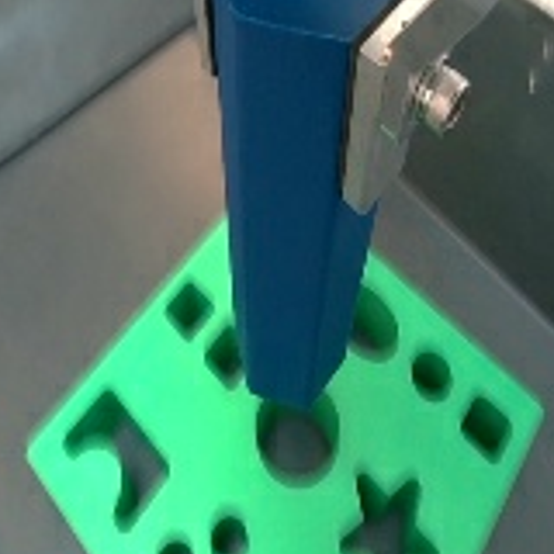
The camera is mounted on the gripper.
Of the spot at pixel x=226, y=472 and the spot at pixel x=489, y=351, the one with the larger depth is the spot at pixel x=489, y=351.
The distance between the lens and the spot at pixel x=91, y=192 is 47 cm.
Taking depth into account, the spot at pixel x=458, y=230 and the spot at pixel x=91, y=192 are 32 cm apart.
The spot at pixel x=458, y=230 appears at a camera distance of 45 cm.
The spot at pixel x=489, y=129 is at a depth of 39 cm.
